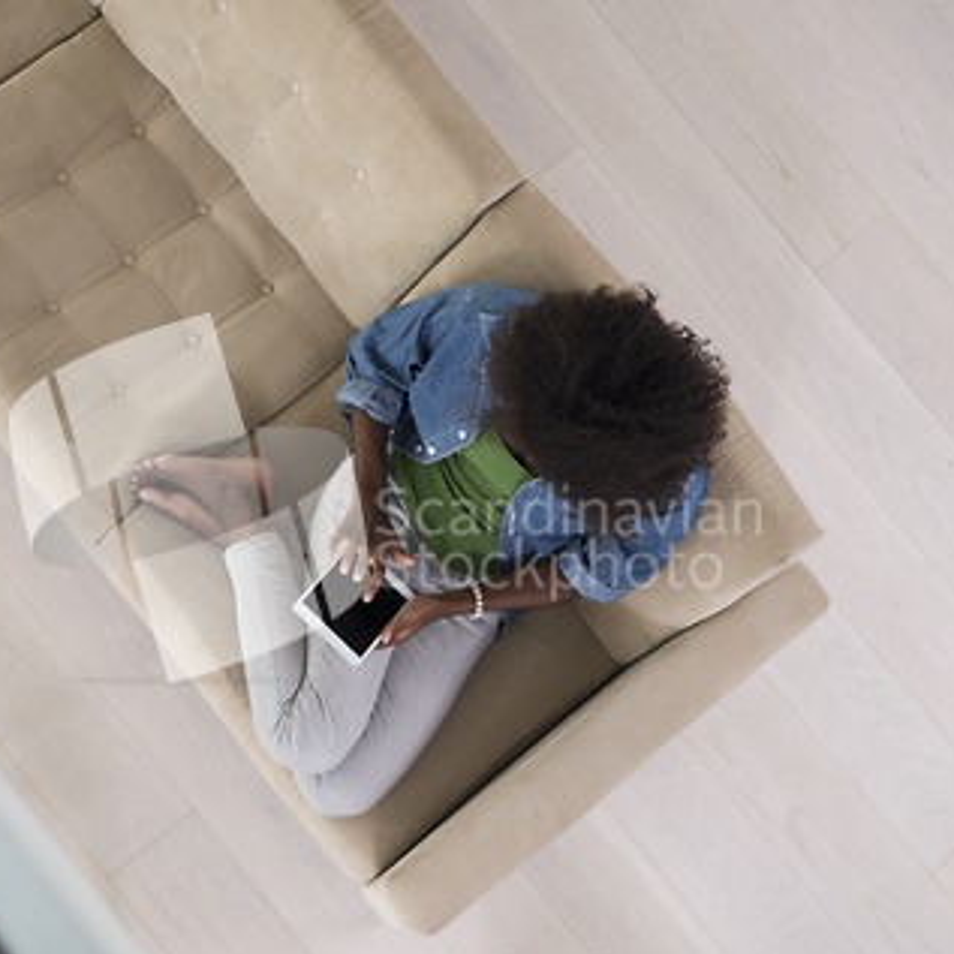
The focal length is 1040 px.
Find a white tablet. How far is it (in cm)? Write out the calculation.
Pixel: (350, 612)
Edges: (296, 612), (404, 606)
Size in pixels = √((404 − 296)² + (612 − 606)²) = 108 px
Real size ≈ 15.9 cm
Depth = focal length × real size / size in pixels = 1040 × 15.9 / 108 = 153.1 cm
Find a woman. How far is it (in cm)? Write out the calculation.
Pixel: (458, 510)
Edges: (254, 696), (669, 323)
Size in pixels = √((669 − 254)² + (696 − 323)²) = 558 px
Real size ≈ 80.2 cm
Depth = focal length × real size / size in pixels = 1040 × 80.2 / 558 = 149.5 cm
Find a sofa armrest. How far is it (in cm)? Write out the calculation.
Pixel: (588, 756)
Edges: (383, 919), (817, 582)
Size in pixels = √((817 − 383)² + (919 − 582)²) = 549 px
Real size ≈ 78.6 cm
Depth = focal length × real size / size in pixels = 1040 × 78.6 / 549 = 148.9 cm
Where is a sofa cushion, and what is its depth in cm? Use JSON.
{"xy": [82, 239], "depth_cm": 165.1}
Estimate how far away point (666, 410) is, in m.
1.234
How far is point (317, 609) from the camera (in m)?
1.528
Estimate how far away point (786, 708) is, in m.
2.051
